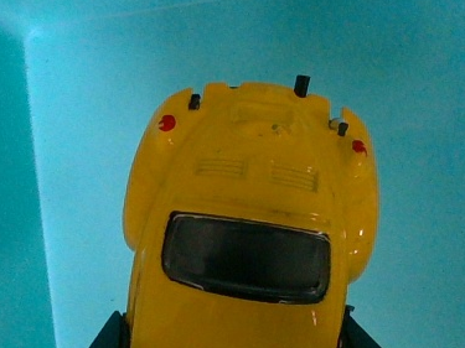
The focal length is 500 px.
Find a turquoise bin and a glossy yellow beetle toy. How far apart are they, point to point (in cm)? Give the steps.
Turquoise bin: pixel (15, 40), depth ≈ 23.4 cm
Glossy yellow beetle toy: pixel (252, 201), depth ≈ 8.0 cm
Difference across the image ≈ 11.8 cm
Depth difference = 23.4 - 8.0 = 15.4 cm
Distance = √(difference across the image² + depth difference²) = √(11.8² + 15.4²) = 19.4 cm
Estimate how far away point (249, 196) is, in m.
0.080
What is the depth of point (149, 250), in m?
0.083
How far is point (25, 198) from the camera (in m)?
0.241
